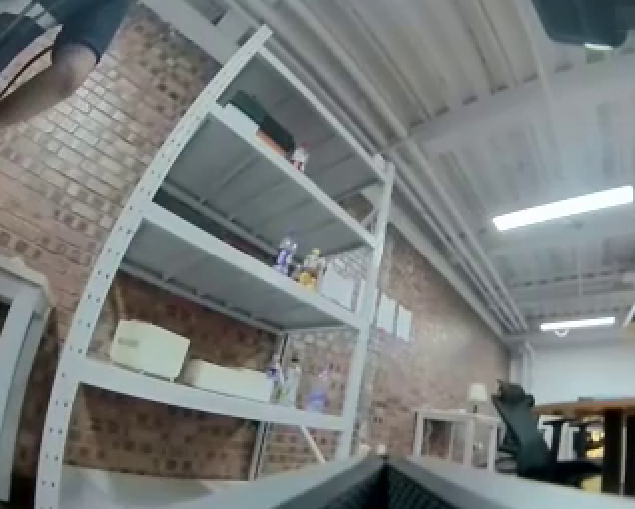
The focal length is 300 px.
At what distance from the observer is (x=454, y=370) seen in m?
2.91

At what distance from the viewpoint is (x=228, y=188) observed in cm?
133.5

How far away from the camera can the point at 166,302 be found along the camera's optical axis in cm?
129.4

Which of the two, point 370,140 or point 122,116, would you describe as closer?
point 122,116

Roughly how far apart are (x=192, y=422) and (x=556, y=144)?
3.13m

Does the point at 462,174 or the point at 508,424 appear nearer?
the point at 508,424

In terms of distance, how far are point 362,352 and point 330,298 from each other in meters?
0.83

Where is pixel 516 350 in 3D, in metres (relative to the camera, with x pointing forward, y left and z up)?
(4.293, -3.408, -1.573)

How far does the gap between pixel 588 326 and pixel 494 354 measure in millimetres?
1741

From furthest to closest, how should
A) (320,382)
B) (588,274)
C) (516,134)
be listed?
(588,274)
(516,134)
(320,382)

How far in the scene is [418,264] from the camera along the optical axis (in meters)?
2.82

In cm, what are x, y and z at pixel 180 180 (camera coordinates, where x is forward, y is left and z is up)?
(135.7, 62.1, 34.5)

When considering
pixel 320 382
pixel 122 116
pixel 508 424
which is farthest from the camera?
pixel 508 424

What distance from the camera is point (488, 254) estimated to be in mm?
3127

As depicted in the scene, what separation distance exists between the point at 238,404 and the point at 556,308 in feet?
16.07

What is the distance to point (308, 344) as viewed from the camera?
179.2 centimetres

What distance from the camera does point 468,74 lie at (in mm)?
1905

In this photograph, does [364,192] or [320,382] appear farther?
[364,192]

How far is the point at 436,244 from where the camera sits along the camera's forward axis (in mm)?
3167

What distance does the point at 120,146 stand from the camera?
4.277ft

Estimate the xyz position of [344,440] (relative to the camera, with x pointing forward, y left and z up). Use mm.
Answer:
(1007, -87, -707)

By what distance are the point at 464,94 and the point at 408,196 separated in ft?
3.15

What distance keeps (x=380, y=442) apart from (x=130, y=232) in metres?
2.08
